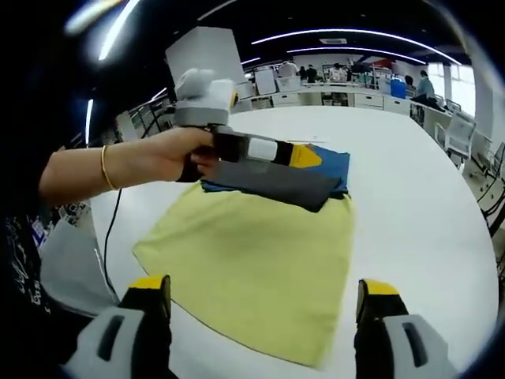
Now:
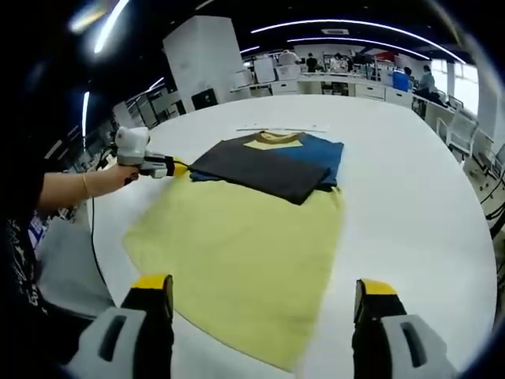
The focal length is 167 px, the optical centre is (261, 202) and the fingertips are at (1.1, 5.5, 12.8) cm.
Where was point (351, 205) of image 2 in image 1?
[360, 211]
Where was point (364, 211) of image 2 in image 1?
[374, 216]
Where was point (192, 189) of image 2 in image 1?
[206, 200]
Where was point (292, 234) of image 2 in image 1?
[309, 239]
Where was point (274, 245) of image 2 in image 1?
[292, 249]
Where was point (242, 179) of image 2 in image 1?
[257, 189]
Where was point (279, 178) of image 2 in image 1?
[293, 187]
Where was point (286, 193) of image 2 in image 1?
[301, 201]
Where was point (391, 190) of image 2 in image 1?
[397, 196]
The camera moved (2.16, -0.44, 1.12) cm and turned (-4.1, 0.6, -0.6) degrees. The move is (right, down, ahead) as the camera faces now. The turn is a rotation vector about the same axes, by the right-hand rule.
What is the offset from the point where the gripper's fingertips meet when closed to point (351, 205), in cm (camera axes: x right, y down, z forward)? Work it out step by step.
Match in image 1: (360, 211)
Lens distortion: too large to triangulate
Depth: about 20.6 cm
Right of the camera: about 12.4 cm
Down from the camera: about 0.5 cm
Offset = (right, down, depth) - fingertips = (12.4, 0.5, 20.6) - (1.1, 5.5, 12.8) = (11.3, -5.0, 7.8) cm
Would the fingertips close on that exact spot? no
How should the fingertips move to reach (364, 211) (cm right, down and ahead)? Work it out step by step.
Match in image 1: (374, 216)
Lens distortion: too large to triangulate
Depth: about 19.4 cm
Right of the camera: about 14.0 cm
Down from the camera: about 1.2 cm
Offset = (right, down, depth) - fingertips = (14.0, 1.2, 19.4) - (1.1, 5.5, 12.8) = (12.9, -4.3, 6.6) cm
Would the fingertips close on that exact spot? no
